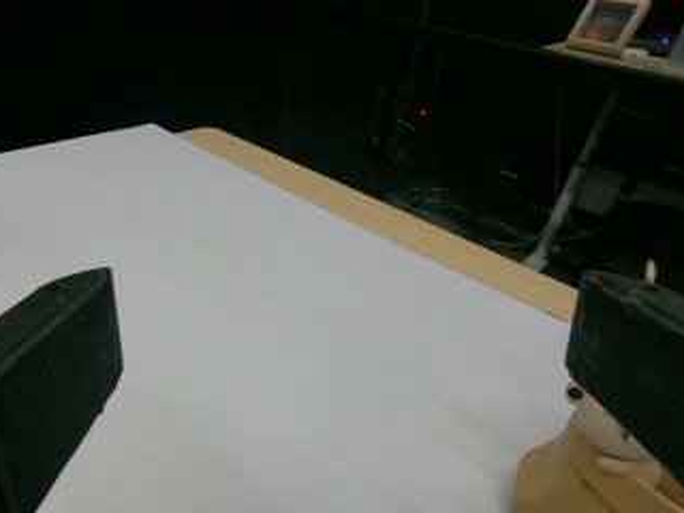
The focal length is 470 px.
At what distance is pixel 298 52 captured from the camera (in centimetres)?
159.0

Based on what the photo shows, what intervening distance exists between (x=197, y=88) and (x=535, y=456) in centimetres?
149.2

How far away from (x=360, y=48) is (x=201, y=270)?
1.366 metres

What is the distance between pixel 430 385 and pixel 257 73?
145.6 centimetres

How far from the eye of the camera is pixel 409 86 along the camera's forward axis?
79.06 inches

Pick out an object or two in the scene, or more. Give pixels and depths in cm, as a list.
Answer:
- holder (588,471): 19.5 cm

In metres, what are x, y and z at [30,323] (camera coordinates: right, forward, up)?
(-0.044, 0.061, -0.009)

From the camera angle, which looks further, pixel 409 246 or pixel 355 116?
pixel 355 116

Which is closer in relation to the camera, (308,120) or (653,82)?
(653,82)

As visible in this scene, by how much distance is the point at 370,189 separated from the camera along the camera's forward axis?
1898mm

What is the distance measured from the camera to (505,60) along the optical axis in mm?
1027

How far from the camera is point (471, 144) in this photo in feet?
6.909

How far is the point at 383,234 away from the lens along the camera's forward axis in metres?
0.511

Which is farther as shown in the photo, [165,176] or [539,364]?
[165,176]

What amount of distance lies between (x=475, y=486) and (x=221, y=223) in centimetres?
30.6

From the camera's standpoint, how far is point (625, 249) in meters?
1.022

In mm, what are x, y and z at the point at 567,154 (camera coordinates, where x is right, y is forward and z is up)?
(815, 1756, 369)

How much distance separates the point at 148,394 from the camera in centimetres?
26.7
